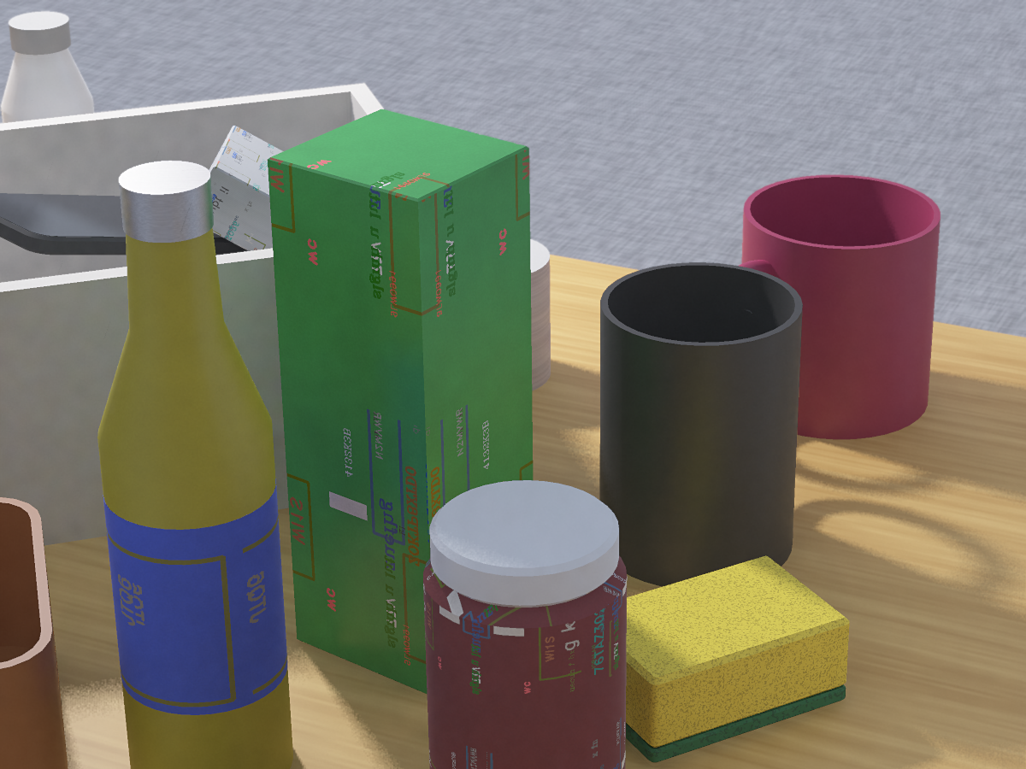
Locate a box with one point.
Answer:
(395, 363)

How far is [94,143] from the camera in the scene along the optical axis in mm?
1187

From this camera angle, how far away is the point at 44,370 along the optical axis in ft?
3.352

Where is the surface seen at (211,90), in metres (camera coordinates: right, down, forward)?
(-0.451, -0.440, 3.685)

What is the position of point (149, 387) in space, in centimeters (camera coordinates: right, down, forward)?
(-12.1, 0.1, 82.2)

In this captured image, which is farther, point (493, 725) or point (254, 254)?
point (254, 254)

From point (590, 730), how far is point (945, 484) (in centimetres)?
32.1

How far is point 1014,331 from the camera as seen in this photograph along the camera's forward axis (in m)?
2.890

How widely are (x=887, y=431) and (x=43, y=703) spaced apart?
44.5 centimetres

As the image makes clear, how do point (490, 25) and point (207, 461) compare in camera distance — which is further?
point (490, 25)

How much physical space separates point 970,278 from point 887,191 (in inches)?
75.01

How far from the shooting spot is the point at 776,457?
3.290 ft

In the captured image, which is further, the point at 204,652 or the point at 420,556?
the point at 420,556

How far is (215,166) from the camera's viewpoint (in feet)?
3.488

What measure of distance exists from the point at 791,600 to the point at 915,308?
0.228 m

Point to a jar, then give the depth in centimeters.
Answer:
(526, 631), 80.3 centimeters

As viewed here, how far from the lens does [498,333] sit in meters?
0.916

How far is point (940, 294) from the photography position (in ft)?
9.798

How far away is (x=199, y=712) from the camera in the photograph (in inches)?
34.13
